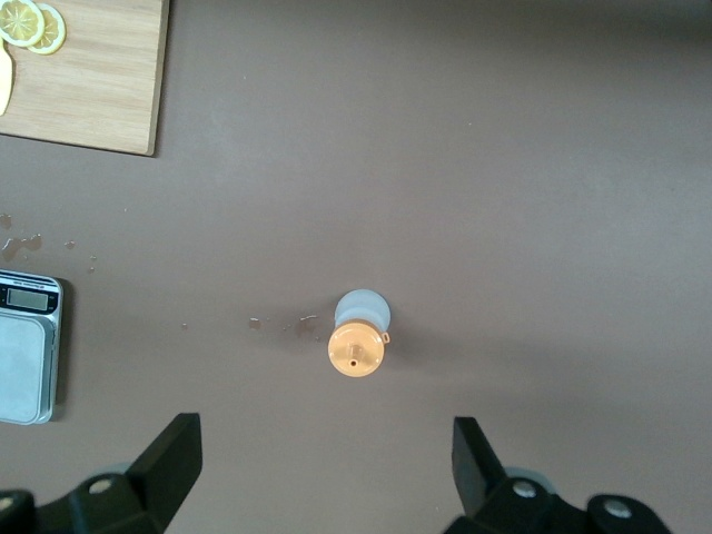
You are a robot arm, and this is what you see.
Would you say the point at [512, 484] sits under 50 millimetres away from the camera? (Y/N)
N
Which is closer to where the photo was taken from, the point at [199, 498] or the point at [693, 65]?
The point at [693, 65]
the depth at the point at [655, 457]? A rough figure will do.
Around 561 millimetres
